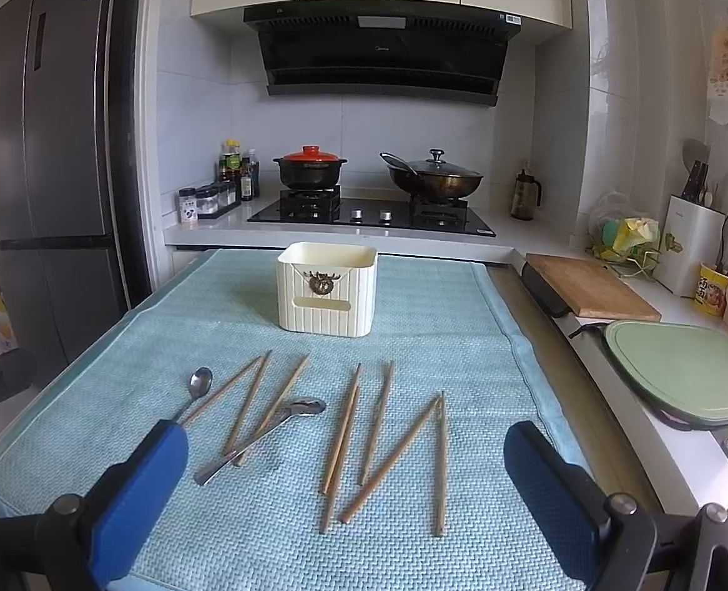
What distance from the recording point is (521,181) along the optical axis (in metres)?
1.368

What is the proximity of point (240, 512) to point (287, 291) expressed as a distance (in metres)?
0.382

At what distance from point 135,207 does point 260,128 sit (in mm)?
712

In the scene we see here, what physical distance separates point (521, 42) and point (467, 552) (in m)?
1.665

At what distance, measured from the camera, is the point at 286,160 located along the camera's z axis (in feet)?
3.966

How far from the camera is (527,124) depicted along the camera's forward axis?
4.545ft

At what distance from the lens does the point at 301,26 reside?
42.61 inches

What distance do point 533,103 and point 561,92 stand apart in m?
0.283

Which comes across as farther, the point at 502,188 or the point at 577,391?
the point at 502,188

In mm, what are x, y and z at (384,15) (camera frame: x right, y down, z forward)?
(79, -897, 990)

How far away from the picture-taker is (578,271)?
793mm

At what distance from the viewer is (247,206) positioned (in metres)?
1.370

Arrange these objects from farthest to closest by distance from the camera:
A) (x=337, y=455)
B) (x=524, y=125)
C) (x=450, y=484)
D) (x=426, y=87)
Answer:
(x=524, y=125), (x=426, y=87), (x=337, y=455), (x=450, y=484)

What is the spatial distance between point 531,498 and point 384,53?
143.5cm

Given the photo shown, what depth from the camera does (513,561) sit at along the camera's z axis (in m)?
0.279

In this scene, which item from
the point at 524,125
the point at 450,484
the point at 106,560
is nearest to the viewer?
the point at 106,560

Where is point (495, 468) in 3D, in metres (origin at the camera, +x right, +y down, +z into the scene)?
(0.155, 0.199, 0.394)

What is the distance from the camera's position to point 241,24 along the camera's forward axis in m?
1.142

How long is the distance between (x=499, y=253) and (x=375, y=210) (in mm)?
489

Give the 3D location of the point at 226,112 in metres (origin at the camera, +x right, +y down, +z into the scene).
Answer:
(-0.567, -0.778, 1.408)

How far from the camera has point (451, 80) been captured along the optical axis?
1.253 meters

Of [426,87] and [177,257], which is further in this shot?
[426,87]
